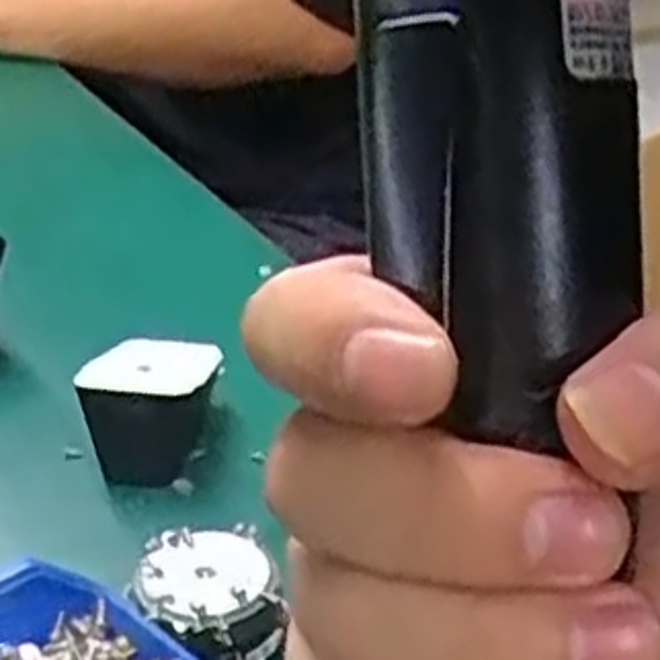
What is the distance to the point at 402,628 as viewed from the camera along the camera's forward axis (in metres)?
0.174

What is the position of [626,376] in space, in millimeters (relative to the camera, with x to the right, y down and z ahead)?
(39, 6, 165)

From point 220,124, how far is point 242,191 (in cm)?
6.6

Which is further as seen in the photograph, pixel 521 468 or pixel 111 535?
pixel 111 535

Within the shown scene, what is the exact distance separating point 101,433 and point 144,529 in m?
0.042

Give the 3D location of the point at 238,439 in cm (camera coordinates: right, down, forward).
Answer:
(-3.5, 4.3, 49.4)

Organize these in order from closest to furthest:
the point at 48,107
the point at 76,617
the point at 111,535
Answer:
the point at 76,617
the point at 111,535
the point at 48,107

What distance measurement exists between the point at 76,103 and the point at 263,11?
0.493 ft

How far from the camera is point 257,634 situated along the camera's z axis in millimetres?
379

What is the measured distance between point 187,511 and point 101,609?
0.116 m

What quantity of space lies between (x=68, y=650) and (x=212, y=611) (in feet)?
0.162

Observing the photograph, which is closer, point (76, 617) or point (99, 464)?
point (76, 617)

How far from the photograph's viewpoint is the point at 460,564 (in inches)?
6.51

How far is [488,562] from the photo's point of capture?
0.165 meters

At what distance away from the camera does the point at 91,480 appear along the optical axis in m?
0.471

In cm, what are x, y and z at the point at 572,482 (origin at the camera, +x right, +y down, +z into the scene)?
(3.2, 2.0, 16.7)

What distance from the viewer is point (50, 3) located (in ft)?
2.860

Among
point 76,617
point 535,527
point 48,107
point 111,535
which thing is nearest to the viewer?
point 535,527

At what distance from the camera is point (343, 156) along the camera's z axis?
1043 mm

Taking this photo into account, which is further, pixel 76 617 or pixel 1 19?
pixel 1 19

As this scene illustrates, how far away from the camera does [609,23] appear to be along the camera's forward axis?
0.172 m

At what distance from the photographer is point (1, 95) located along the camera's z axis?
33.32 inches
